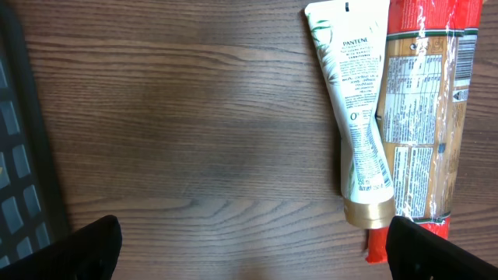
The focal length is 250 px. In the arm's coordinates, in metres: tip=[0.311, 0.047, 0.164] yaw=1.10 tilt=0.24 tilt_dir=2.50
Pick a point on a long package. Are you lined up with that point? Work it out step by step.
Long package: at (433, 26)
Where the gripper would land: (242, 137)
Gap right in the image: about 0.166 m
Gap up in the image: about 0.107 m
Image right, in the arm's axes = (cos(yaw), sin(yaw)) = (cos(1.10), sin(1.10)) = (0.454, 0.891)
Image up, in the arm's axes = (-sin(yaw), cos(yaw)) = (-0.891, 0.454)
Move = gap right * image right + gap up * image up = 0.166 * (0.454, 0.891) + 0.107 * (-0.891, 0.454) = (-0.020, 0.196) m
Target = tip + move = (0.311, 0.047) + (-0.020, 0.196) = (0.291, 0.243) m
Length of the move = sqrt((-0.020)^2 + 0.196^2) = 0.197 m
Lined up (within 0.02 m)? 0.197 >= 0.02, so no
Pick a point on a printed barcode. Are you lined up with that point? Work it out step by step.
Printed barcode: at (465, 50)
Where the gripper would land: (242, 137)
Gap right in the image: about 0.198 m
Gap up in the image: about 0.086 m
Image right, in the arm's axes = (cos(yaw), sin(yaw)) = (cos(1.10), sin(1.10)) = (0.454, 0.891)
Image up, in the arm's axes = (-sin(yaw), cos(yaw)) = (-0.891, 0.454)
Move = gap right * image right + gap up * image up = 0.198 * (0.454, 0.891) + 0.086 * (-0.891, 0.454) = (0.013, 0.215) m
Target = tip + move = (0.311, 0.047) + (0.013, 0.215) = (0.324, 0.262) m
Length of the move = sqrt(0.013^2 + 0.215^2) = 0.215 m
Lined up (within 0.02 m)? 0.215 >= 0.02, so no
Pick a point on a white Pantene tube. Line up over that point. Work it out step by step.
White Pantene tube: at (348, 22)
Where the gripper would land: (242, 137)
Gap right in the image: about 0.092 m
Gap up in the image: about 0.108 m
Image right, in the arm's axes = (cos(yaw), sin(yaw)) = (cos(1.10), sin(1.10)) = (0.454, 0.891)
Image up, in the arm's axes = (-sin(yaw), cos(yaw)) = (-0.891, 0.454)
Move = gap right * image right + gap up * image up = 0.092 * (0.454, 0.891) + 0.108 * (-0.891, 0.454) = (-0.054, 0.131) m
Target = tip + move = (0.311, 0.047) + (-0.054, 0.131) = (0.257, 0.178) m
Length of the move = sqrt((-0.054)^2 + 0.131^2) = 0.142 m
Lined up before moving (within 0.02 m)? 0.142 >= 0.02, so no
